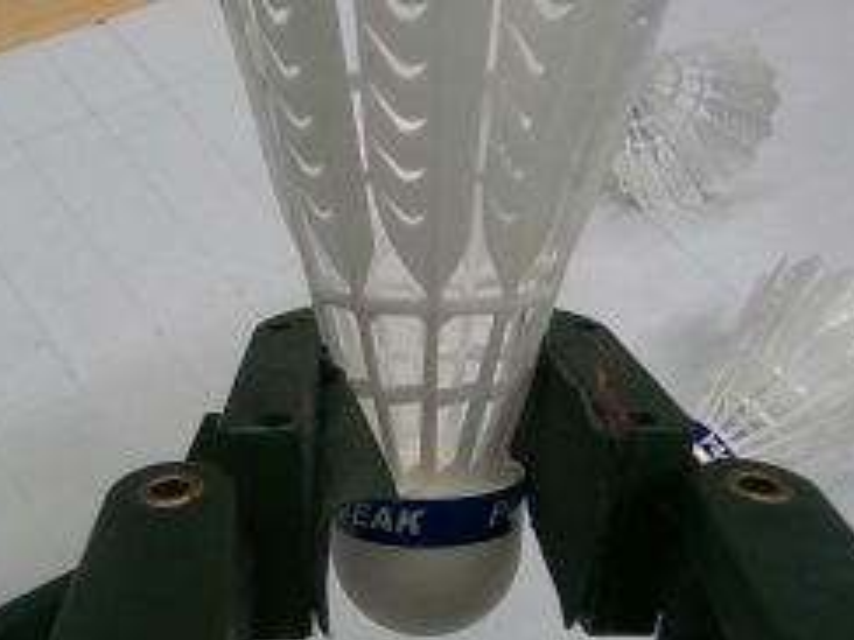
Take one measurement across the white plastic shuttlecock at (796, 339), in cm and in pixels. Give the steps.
True size ≈ 5.5 cm
Opposite edges: (774, 269), (830, 446)
Size in the image = √((830 - 774)² + (446 - 269)²) = 186 px
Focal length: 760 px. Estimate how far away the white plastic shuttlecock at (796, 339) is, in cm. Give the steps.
Depth = focal length · true size / size in the image = 760 · 5.5 / 186 = 22.5 cm
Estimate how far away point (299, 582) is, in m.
0.08
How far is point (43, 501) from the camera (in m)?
0.21
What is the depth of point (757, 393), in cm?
21.6
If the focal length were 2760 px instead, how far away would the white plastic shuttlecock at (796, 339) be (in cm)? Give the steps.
Depth = focal length · true size / size in the image = 2760 · 5.5 / 186 = 81.6 cm
